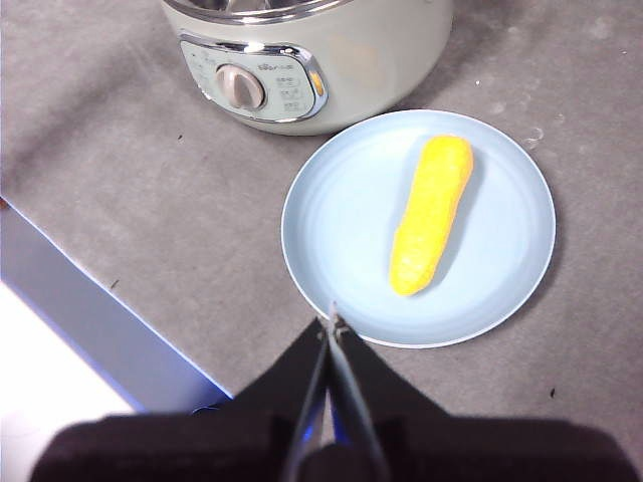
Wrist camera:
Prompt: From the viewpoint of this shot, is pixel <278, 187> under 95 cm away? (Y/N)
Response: Y.

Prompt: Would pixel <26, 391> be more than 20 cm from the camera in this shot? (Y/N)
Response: Y.

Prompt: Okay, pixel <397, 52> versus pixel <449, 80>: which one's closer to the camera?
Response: pixel <397, 52>

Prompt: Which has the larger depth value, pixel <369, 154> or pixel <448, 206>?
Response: pixel <369, 154>

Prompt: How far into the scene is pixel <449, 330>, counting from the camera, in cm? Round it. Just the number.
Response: 31

